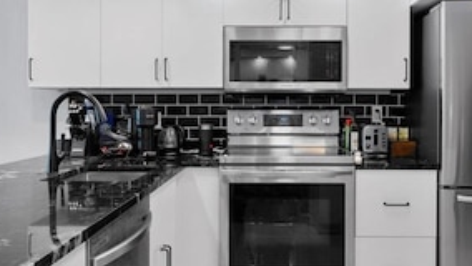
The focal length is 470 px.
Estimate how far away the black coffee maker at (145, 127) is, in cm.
324.2
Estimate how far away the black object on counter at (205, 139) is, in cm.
327.9
